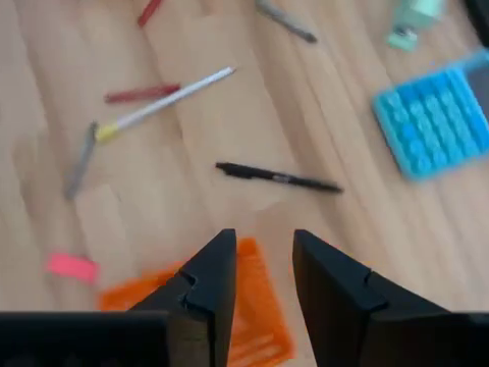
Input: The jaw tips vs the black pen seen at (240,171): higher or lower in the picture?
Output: lower
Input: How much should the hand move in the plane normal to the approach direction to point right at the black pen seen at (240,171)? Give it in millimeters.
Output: 5 mm left and 58 mm down
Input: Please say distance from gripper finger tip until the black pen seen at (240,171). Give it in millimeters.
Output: 258 mm
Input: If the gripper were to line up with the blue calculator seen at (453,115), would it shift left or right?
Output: right
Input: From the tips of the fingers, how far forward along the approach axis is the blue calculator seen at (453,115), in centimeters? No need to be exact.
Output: 28 cm
